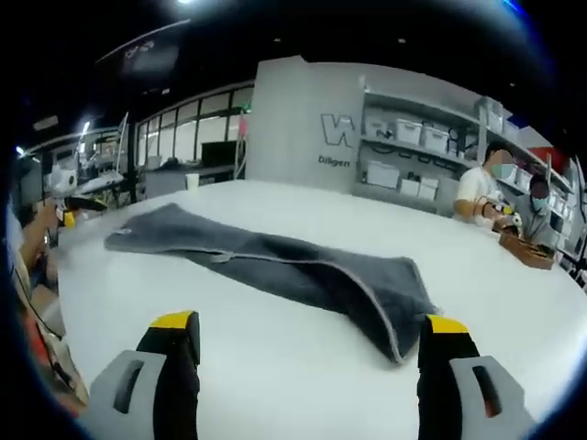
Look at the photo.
Q: Does point (182, 183) appear closer to the camera than the towel at (303, 264) in this picture? Yes or no?
A: no
Q: Let me know the depth of point (317, 361). (in m) Answer in a sentence.
A: It's about 0.16 m away.
Q: Is point (277, 168) located more distant from the camera compared to point (378, 112)? Yes or no?
A: yes
Q: Checking: how far is point (317, 361) from the towel at (303, 264)? (in m) Tell me briefly.
A: Roughly 0.16 m.
Q: How far do you reckon point (376, 253) is from point (301, 176)? (in m) Tell me briefly.
A: Roughly 2.56 m in a straight line.
Q: How far does point (271, 104) lie from the point of view of this shot? (in m) Tell me briefly.
A: Around 2.48 m.
Q: What's the camera depth reading for point (301, 176)? (in m) Tell me briefly.
A: 2.82 m from the camera.
